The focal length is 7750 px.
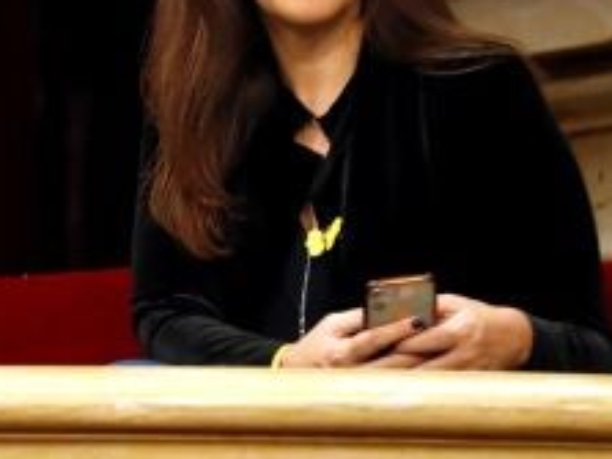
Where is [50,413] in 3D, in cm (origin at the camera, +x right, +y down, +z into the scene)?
(-18, 13, 532)

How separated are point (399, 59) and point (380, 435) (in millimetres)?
1375

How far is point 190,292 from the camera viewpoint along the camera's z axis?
6640 mm

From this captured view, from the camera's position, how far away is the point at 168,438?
537cm

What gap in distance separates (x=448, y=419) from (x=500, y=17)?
3.29 m

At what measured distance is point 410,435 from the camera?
540cm

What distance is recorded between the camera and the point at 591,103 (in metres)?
8.50

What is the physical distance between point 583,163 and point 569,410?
10.3 feet

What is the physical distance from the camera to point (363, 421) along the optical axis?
211 inches

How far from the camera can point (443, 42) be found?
6.77 metres

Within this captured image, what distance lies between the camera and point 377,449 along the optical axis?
541cm

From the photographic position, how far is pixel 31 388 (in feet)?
17.5

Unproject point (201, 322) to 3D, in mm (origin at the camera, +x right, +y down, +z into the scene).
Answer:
(-88, 79, 6523)

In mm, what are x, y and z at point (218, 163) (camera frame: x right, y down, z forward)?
(-75, -56, 6630)

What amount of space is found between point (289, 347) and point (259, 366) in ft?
0.69

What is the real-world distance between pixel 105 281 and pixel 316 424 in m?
1.95

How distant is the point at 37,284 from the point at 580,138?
1.37 meters

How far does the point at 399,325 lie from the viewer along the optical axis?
6.10 meters
